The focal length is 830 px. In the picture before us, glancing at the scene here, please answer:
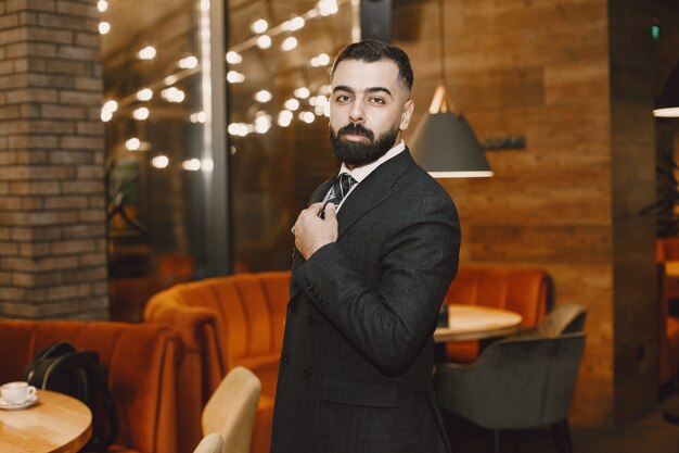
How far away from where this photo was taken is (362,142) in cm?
155

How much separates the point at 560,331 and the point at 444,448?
104 inches

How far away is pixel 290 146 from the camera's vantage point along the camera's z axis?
583cm

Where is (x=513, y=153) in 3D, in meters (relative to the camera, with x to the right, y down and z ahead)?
(1.15, -0.48, 5.50)

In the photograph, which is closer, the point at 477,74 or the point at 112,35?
the point at 112,35

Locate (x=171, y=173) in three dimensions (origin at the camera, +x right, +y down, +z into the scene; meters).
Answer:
(-1.04, -0.33, 5.16)

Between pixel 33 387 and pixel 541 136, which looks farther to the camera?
pixel 541 136

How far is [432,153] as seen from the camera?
4.21 m

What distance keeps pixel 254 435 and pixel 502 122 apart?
280cm

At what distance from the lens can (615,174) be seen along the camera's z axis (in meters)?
5.13

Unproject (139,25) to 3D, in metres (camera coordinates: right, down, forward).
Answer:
(-1.20, -1.20, 4.96)

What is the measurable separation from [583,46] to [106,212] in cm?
304

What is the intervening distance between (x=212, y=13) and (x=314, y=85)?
3.25 feet

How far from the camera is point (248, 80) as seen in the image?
18.1ft

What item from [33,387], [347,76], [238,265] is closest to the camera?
[347,76]

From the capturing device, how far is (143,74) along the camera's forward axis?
495cm

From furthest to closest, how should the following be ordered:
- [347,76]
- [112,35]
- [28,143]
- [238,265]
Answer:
[238,265] > [112,35] > [28,143] > [347,76]

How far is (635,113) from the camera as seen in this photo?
5.32 meters

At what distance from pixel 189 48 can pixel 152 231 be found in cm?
119

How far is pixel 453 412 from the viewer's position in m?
3.79

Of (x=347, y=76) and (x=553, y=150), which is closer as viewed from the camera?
(x=347, y=76)

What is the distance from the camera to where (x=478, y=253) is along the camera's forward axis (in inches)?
225

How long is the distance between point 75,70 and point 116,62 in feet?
2.20
